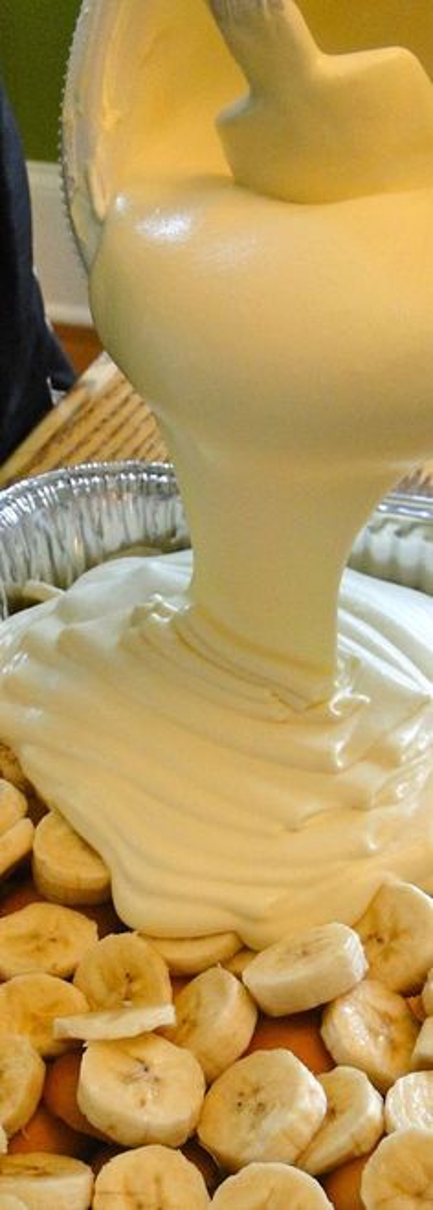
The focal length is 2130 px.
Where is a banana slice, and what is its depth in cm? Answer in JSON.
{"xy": [261, 1111], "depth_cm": 49.3}
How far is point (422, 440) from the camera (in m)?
0.494
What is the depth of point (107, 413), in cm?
69.1
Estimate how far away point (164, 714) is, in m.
0.545
